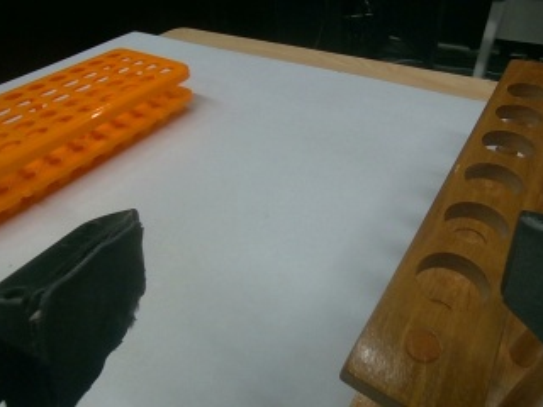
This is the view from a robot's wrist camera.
Input: Please report the distance between the lens and pixel 207,209. A rough figure will do. Don't use digits.
Output: Two hundred eighty-two millimetres
Input: Please report the distance between the lens and pixel 319,363. A rough figure will do. Don't use digits.
Output: One hundred eighty-seven millimetres
Input: Please report the distance between the lens and pixel 292,372. A rough figure will do. Don't use digits.
Output: One hundred eighty-five millimetres
Input: Please report the distance between the lens and pixel 462,111. A rough figure will do. Don't use digits.
Output: Three hundred fifty-two millimetres
Input: Please report the distance between the lens and pixel 167,39. A rough figure will do. Don't use digits.
Output: Five hundred ninety-three millimetres
